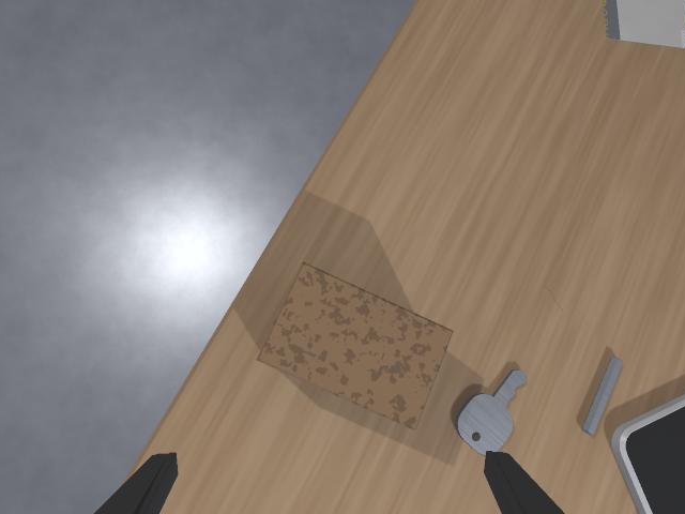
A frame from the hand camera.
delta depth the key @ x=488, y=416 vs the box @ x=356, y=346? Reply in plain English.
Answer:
Something like 4 cm.
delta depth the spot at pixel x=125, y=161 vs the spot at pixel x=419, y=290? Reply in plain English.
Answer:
Something like 61 cm.
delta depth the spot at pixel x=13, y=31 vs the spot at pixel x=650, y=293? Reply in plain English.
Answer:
Something like 62 cm.
